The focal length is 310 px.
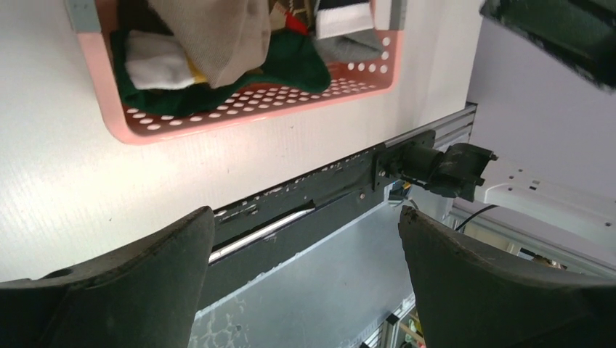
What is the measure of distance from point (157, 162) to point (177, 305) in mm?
212

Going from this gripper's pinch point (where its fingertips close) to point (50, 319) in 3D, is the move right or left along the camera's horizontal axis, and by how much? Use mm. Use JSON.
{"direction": "left", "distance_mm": 44}

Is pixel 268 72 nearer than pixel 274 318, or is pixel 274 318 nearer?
pixel 268 72

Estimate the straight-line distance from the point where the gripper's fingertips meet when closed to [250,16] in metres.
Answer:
0.14

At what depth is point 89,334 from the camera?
2.54 inches

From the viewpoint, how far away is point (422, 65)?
54.2cm

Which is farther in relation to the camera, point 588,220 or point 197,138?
point 588,220

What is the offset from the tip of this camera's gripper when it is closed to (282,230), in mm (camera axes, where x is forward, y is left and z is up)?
(276, 35, -58)

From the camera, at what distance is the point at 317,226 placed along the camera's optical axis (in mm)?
476

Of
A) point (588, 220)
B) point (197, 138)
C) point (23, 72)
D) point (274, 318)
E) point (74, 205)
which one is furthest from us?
point (274, 318)

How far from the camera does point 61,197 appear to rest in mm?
244

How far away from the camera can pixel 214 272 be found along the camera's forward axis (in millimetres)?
369

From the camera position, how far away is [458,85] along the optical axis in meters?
0.67

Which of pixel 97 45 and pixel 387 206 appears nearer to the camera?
pixel 97 45

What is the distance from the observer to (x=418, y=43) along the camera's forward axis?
0.51 metres

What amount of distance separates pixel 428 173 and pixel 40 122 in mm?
499

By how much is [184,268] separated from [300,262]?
38.0cm

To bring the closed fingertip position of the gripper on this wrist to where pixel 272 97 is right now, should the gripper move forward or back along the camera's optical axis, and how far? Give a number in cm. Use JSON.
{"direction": "forward", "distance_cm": 13.8}

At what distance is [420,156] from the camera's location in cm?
54.2

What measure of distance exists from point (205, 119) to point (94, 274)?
175 mm

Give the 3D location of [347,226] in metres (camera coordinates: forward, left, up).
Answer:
(0.538, -0.065, -0.088)

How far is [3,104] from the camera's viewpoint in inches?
8.10

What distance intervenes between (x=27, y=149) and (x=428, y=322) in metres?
0.28

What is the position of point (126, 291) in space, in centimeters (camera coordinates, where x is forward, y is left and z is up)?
(7.7, 4.6, -2.9)

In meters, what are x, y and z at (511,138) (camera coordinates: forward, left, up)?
(0.732, -0.478, 0.088)

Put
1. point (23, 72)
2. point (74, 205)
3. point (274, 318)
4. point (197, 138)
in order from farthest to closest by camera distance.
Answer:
point (274, 318) → point (197, 138) → point (74, 205) → point (23, 72)

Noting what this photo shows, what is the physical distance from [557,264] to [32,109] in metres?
0.97
